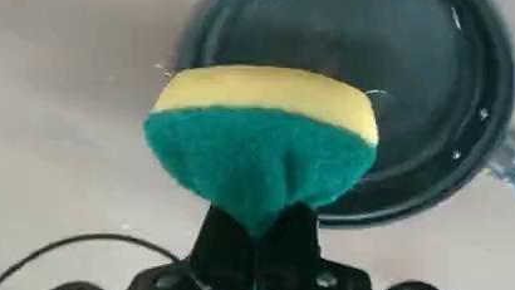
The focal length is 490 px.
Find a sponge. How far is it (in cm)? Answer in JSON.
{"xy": [263, 139], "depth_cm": 13.6}
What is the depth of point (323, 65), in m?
0.252
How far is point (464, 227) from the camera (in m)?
0.303
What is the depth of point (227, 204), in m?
0.133
